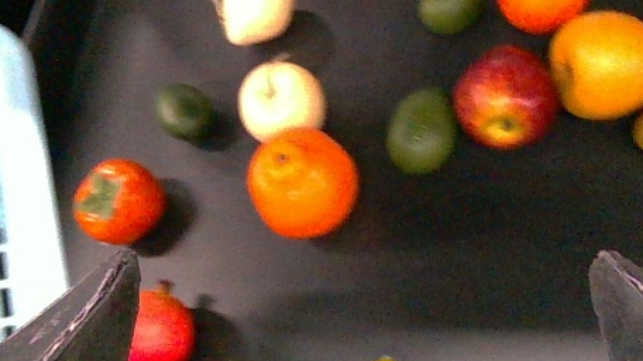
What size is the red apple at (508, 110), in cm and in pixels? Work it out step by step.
Physical size ≈ 8.2 cm
Edges: (489, 51), (520, 145)
Size in the image = √((520 - 489)² + (145 - 51)²) = 99 px
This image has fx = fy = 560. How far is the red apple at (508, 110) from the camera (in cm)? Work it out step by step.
Depth = focal length · physical size / size in the image = 560 · 8.2 / 99 = 46.4 cm
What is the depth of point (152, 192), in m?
0.55
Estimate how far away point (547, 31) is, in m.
0.51
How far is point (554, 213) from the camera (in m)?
0.44
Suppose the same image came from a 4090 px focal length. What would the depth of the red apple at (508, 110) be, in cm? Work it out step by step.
Depth = focal length · physical size / size in the image = 4090 · 8.2 / 99 = 338.8 cm
